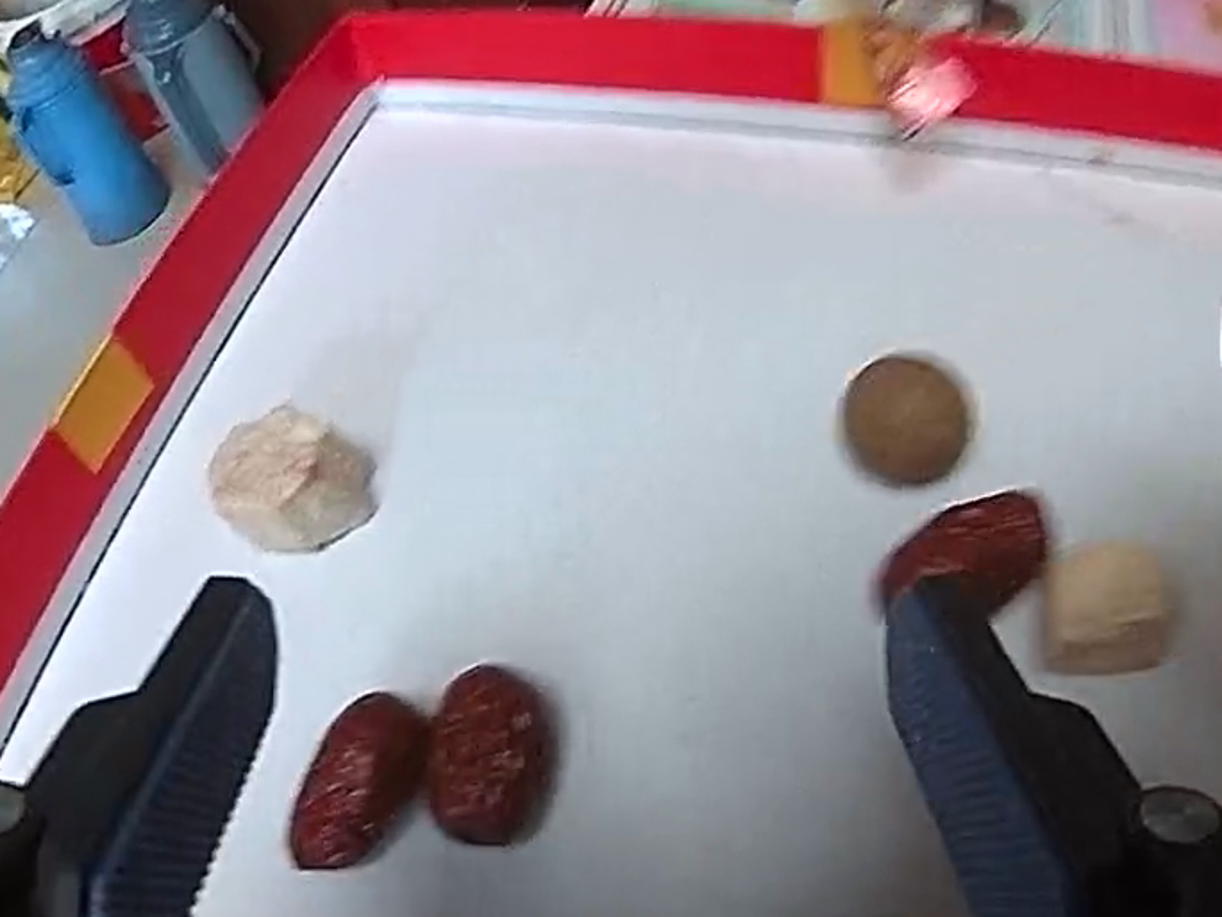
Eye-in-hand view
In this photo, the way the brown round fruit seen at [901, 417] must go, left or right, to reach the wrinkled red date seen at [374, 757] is left.
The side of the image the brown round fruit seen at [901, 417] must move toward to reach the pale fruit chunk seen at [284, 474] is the left.
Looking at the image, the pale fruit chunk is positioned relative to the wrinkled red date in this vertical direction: up.
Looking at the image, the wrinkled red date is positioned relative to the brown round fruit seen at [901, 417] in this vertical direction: down.
